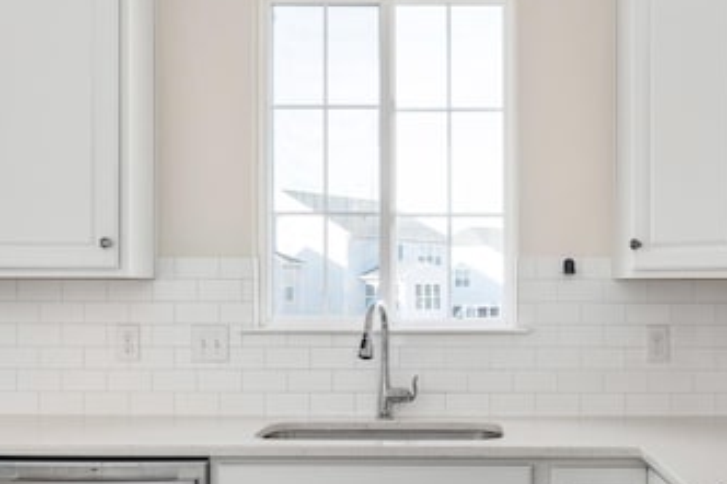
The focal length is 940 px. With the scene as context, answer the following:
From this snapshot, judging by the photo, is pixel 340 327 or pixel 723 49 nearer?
pixel 723 49

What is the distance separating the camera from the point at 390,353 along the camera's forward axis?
10.2 ft

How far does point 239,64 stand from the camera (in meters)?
3.22

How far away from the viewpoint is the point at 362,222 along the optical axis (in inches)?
127

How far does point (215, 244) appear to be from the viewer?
3.21m

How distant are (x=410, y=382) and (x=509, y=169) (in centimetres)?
78

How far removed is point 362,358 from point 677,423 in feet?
3.32

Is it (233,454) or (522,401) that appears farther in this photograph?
(522,401)

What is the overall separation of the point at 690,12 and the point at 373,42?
1074 mm

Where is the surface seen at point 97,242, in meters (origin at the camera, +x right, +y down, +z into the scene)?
(-0.80, 0.00, 2.94)

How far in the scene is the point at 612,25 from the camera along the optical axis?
309cm

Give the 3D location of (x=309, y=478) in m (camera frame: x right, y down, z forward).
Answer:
(-0.14, 0.64, 2.55)

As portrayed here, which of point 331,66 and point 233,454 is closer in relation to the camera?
point 233,454

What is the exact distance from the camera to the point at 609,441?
2542 millimetres

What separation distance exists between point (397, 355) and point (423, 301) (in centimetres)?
21

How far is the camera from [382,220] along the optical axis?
3200mm

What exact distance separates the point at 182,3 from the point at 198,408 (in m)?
1.35

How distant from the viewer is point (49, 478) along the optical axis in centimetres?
263

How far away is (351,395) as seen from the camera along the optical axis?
10.2ft

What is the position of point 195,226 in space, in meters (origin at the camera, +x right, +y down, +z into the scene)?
(-0.55, -0.05, 3.22)

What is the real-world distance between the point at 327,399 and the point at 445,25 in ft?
4.34
